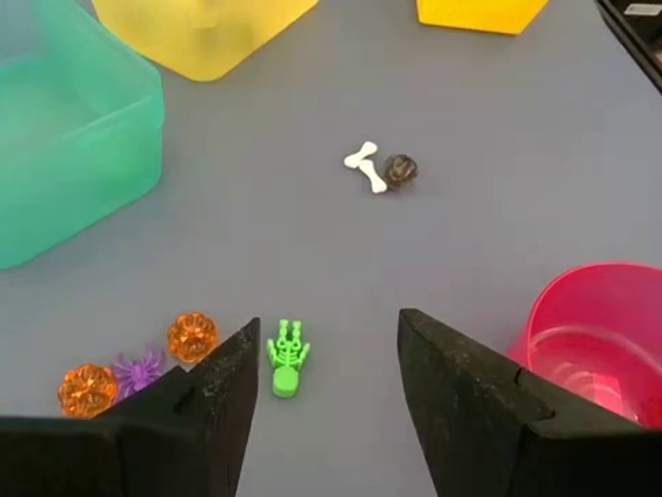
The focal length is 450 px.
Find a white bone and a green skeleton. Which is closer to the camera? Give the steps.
White bone: at (363, 166), depth ~ 27.9 cm
Green skeleton: at (287, 356), depth ~ 20.3 cm
Depths: 20.3 < 27.9
Closer to the camera: green skeleton
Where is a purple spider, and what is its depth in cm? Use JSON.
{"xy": [137, 370], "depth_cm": 19.9}
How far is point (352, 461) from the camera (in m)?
0.190
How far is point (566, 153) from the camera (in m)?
0.307
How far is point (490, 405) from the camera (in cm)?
6.5
